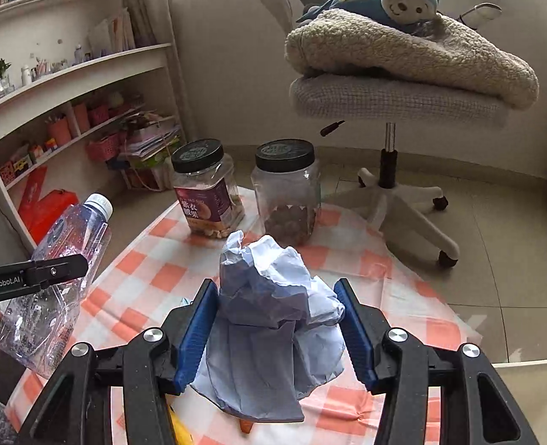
**Next, the distance between the spot at (127, 141) and the spot at (399, 342). Answer in meters.**
1.381 m.

**Check whether the spot at (198, 224) lies at a greater depth than the spot at (72, 190).**
Nope.

**From where this photo was taken, how far away is the spot at (104, 337)? Answer in meters.**
0.325 m.

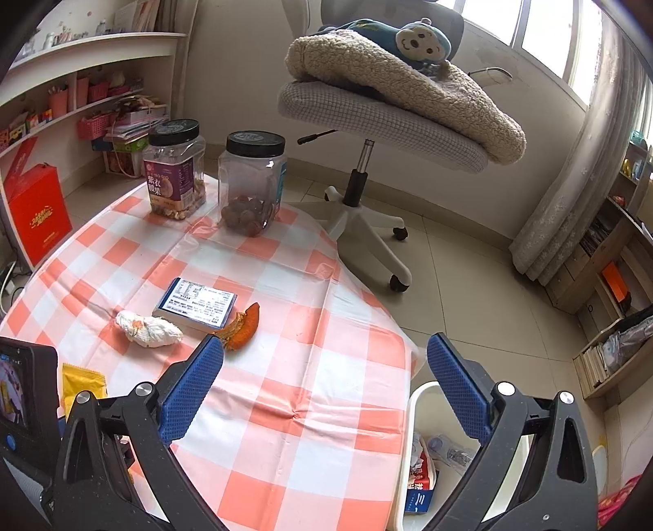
**Next, the distance between the spot at (441, 191) and the spot at (455, 309). Answer in meters.**
0.668 m.

**Check whether the spot at (261, 168) lies at a greater depth than the spot at (441, 191).**
Nope.

**From where this photo was taken, how far away is the spot at (186, 219)? Answer in meters.**
0.406 m.

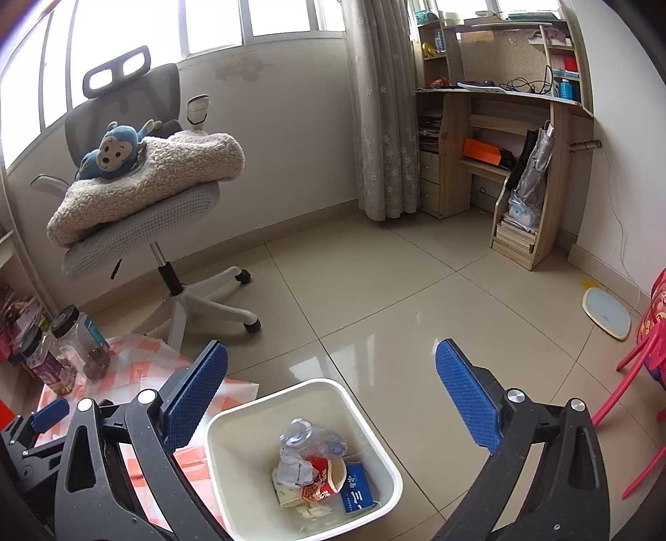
**Next, the distance between the spot at (144, 124) and the spot at (416, 363). Answer in meters.**
1.243 m.

**Check whether the spot at (204, 253) lies at a greater depth than the spot at (169, 301).**
Yep.

**From where this photo was taken, how far away is the spot at (135, 157)? Answer in meters.**
0.468 m.

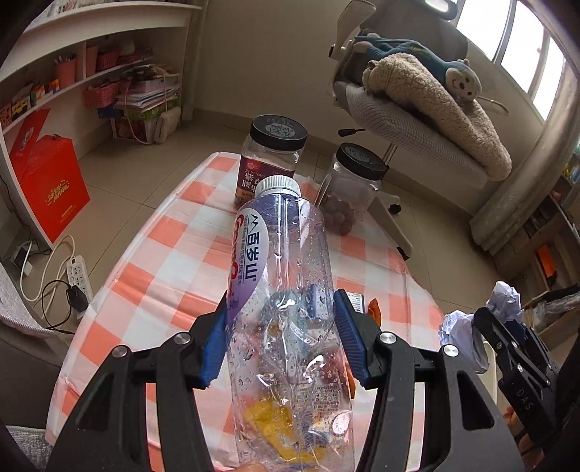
**Next, the distance between the spot at (196, 173) and the spot at (470, 286). Answer in meters.**
1.319 m.

**Check whether the spot at (220, 53) lies at a greater depth than the spot at (421, 318).**
Yep.

**From where this photo was taken, how far away is the spot at (297, 199)? Answer in meters.**
0.137 m.

